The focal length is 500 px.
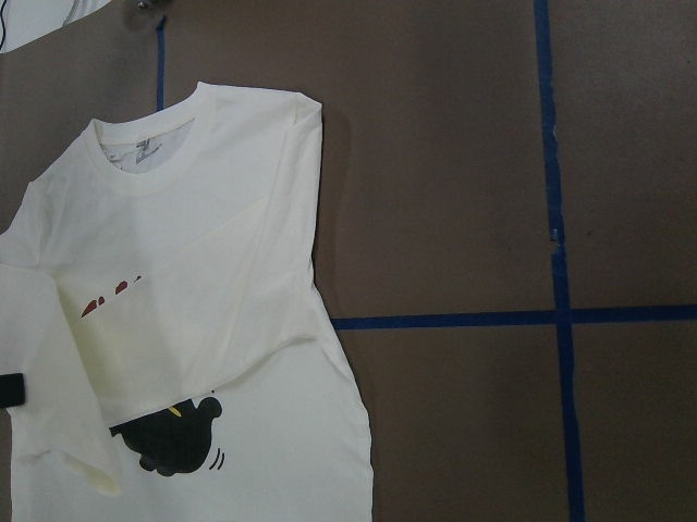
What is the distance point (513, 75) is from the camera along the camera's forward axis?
391 mm

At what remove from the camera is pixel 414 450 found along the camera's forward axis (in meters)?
0.394

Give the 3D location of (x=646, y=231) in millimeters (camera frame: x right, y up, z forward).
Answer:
(200, 19, 340)

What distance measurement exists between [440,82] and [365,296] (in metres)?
0.190

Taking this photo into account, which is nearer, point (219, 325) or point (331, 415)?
point (331, 415)

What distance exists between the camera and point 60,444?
1.887 ft

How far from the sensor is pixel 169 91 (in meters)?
0.562

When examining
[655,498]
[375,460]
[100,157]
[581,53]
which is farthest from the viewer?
[100,157]

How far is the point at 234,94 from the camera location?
0.517 metres

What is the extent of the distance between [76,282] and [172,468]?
0.829ft

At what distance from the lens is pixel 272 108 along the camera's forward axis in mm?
494

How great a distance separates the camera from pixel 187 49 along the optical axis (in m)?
0.555

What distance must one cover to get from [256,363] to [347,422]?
0.104m

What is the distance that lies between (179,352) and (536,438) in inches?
13.52

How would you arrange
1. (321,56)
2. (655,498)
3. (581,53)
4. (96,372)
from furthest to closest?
(96,372)
(321,56)
(581,53)
(655,498)

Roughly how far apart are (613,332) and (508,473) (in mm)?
125

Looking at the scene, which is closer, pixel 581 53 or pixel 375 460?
pixel 581 53

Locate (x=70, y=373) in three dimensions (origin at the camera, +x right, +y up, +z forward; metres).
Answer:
(-0.324, -0.133, 0.583)

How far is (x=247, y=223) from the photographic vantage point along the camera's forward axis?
49.3cm

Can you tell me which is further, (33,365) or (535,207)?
(33,365)

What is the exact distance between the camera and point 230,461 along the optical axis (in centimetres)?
46.8

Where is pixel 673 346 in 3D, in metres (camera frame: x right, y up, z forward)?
(0.210, -0.057, 0.326)

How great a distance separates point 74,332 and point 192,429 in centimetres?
21.0
